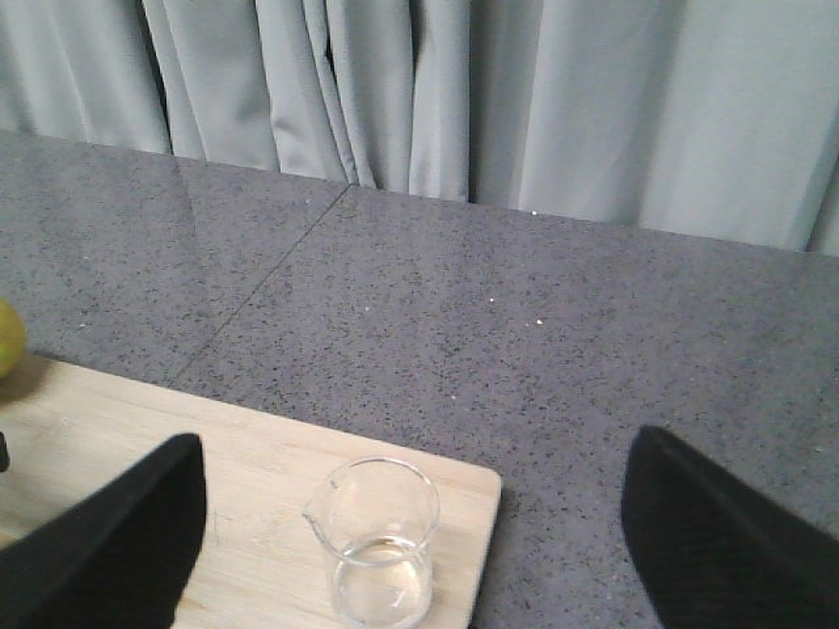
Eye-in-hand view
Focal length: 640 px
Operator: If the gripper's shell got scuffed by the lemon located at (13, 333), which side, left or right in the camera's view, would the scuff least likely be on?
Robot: right
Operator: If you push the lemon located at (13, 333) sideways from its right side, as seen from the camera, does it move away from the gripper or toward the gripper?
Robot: away from the gripper
